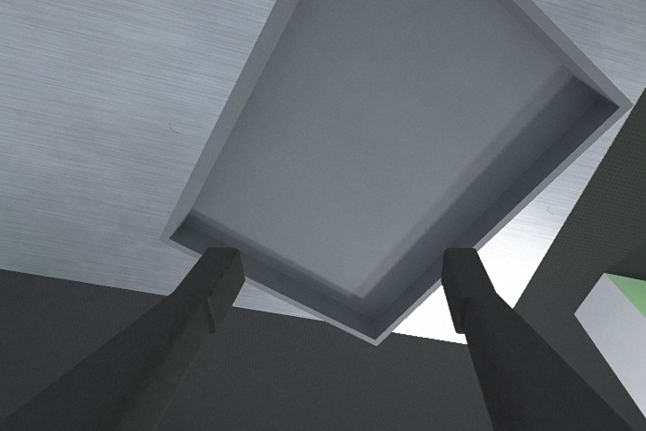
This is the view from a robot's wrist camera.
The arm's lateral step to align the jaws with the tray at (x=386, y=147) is 0.8 in right.
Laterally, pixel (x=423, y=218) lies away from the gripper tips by 2.2 in right.
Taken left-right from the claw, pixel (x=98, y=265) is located 10.8 in left.
